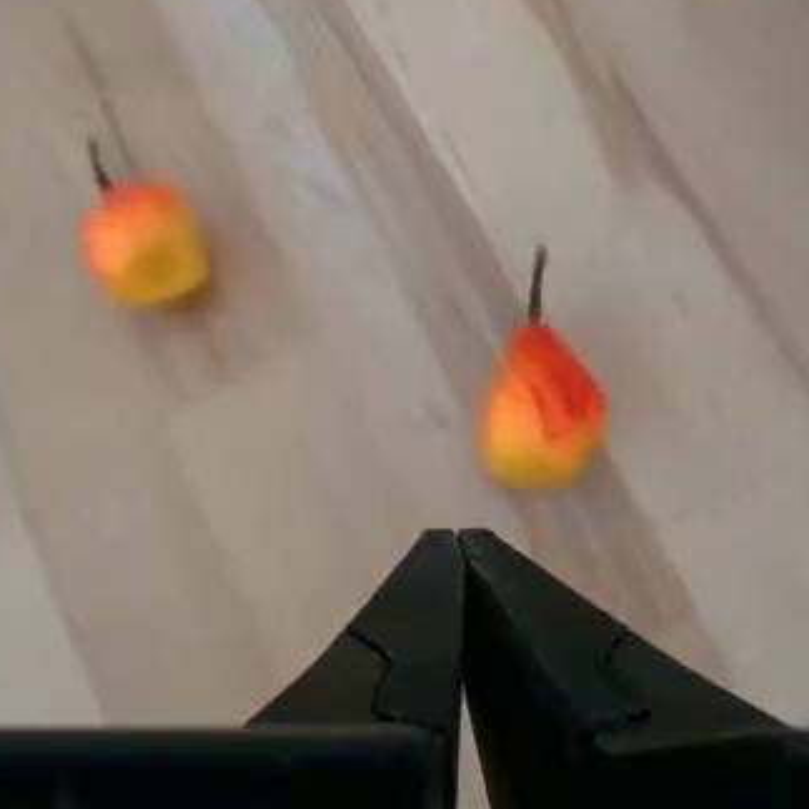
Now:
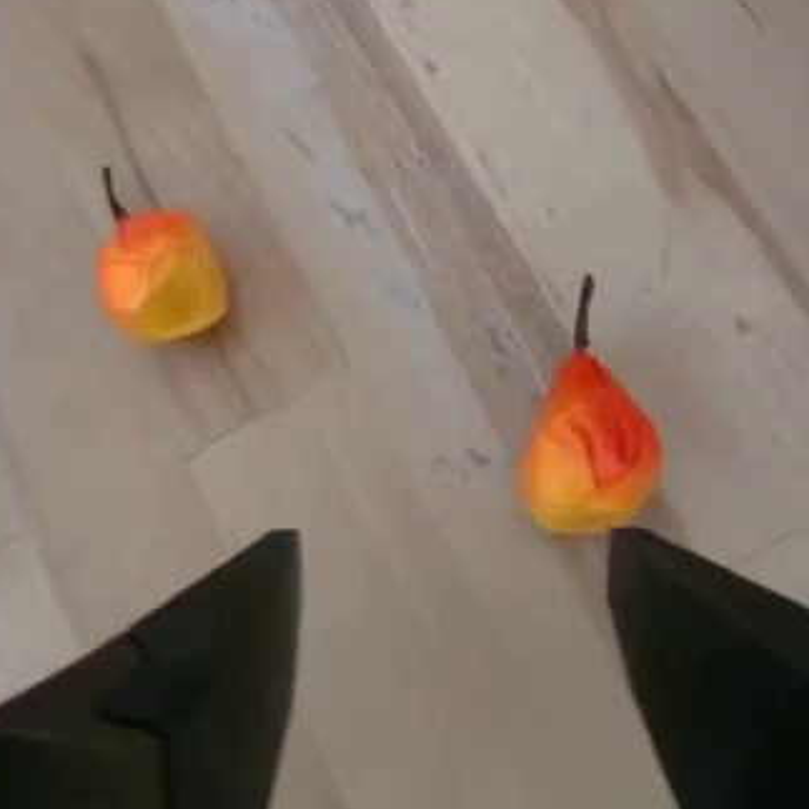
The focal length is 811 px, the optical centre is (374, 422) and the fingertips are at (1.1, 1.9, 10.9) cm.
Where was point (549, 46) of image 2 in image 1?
[512, 42]
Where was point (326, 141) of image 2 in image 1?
[303, 123]
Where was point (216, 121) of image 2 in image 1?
[201, 104]
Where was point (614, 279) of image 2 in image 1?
[564, 253]
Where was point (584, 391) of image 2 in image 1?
[537, 356]
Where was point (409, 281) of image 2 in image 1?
[377, 254]
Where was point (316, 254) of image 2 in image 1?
[291, 228]
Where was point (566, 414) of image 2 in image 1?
[519, 374]
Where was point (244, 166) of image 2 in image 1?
[225, 146]
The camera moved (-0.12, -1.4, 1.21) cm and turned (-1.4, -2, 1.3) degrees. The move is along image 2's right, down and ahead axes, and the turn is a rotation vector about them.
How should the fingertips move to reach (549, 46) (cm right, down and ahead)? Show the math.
Match in image 1: (512, 42)
Lens distortion: small
With the camera's turn undone = (512, 42) rotated by (1.4, 2, -1.3) degrees = (534, 12)
Parallax in y = 12 - 46 = -34 px
Pixels from centre = 12 - 422 = -410 px
Depth = (focal length * move down - pixels from centre * move ahead) / parallax = (811 * (-1.4) - (-410) * 1.21) / (-34) = (-1135.4 - (-496.1)) / (-34) = -639.3 / (-34) = 18.8 cm
Right of the camera = (x - centre x) * depth / focal length = (549 - 374) * 18.8 / 811 = 4.1 cm
Down from the camera = (y - centre y) * depth / focal length = (46 - 422) * 18.8 / 811 = -8.7 cm
From the fingertips = (right, down, depth) - fingertips = (4.1, -8.7, 18.8) - (1.1, 1.9, 10.9) = (3.0, -10.6, 7.9) cm
Between the fingers? no
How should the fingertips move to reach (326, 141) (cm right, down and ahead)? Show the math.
Match in image 1: (303, 123)
Lens distortion: small
With the camera's turn undone = (303, 123) rotated by (1.4, 2, -1.3) degrees = (324, 102)
Parallax in y = 102 - 141 = -39 px
Pixels from centre = 102 - 422 = -320 px
Depth = (focal length * move down - pixels from centre * move ahead) / parallax = (811 * (-1.4) - (-320) * 1.21) / (-39) = (-1135.4 - (-387.2)) / (-39) = -748.2 / (-39) = 19.2 cm
Right of the camera = (x - centre x) * depth / focal length = (326 - 374) * 19.2 / 811 = -1.1 cm
Down from the camera = (y - centre y) * depth / focal length = (141 - 422) * 19.2 / 811 = -6.7 cm
From the fingertips = (right, down, depth) - fingertips = (-1.1, -6.7, 19.2) - (1.1, 1.9, 10.9) = (-2.2, -8.6, 8.3) cm
Between the fingers? no
